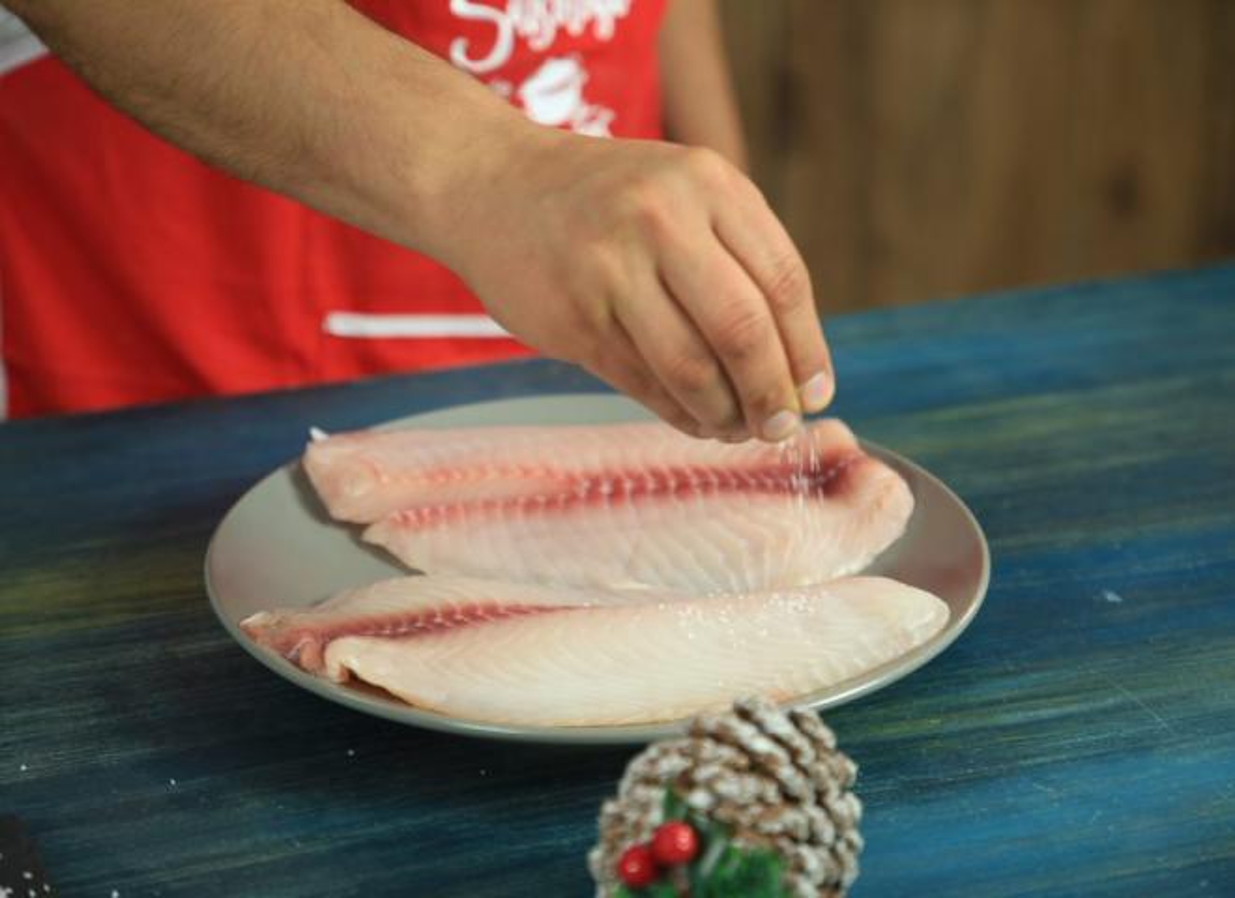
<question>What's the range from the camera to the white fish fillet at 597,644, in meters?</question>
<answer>0.840 m</answer>
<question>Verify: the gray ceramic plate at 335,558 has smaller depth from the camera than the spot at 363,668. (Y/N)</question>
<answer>N</answer>
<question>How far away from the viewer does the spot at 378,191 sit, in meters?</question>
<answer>0.906 m</answer>
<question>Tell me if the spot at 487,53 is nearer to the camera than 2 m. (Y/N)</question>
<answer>Y</answer>
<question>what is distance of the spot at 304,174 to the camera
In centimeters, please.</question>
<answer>93.9 cm</answer>
